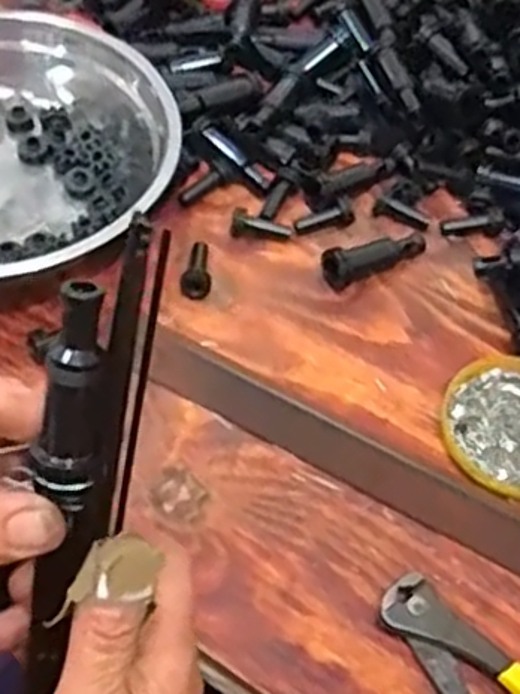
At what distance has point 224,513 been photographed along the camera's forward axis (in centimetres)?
48.0

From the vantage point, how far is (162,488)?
0.48m

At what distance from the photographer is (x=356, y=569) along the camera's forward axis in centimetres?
47.2

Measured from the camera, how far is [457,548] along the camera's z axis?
47.8cm

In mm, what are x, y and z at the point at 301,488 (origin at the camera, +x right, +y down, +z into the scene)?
(21, 74, 491)

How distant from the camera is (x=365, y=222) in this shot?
2.014ft

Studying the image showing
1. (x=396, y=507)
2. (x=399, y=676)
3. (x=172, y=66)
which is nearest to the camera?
(x=399, y=676)

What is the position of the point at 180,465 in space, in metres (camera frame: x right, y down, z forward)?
(-0.042, 0.062, 0.494)

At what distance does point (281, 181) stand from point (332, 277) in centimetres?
8.6

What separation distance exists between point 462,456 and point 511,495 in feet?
0.10

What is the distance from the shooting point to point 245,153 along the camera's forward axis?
2.039 feet

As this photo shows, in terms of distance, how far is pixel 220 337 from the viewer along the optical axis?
54.5 cm

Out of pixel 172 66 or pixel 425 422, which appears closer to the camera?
pixel 425 422

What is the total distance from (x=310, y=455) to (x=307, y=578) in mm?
68

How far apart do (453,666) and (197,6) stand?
0.48 metres

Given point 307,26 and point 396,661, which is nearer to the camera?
point 396,661

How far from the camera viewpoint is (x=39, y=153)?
1.998 feet

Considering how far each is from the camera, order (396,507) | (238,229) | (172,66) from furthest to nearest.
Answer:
(172,66) → (238,229) → (396,507)

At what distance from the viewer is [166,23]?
68.4cm

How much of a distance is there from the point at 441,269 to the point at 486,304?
3.5 centimetres

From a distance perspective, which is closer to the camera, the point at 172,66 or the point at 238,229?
the point at 238,229

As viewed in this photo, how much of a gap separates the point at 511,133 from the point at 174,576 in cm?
40.0

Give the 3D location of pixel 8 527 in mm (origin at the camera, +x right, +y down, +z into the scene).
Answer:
(-81, 58, 302)
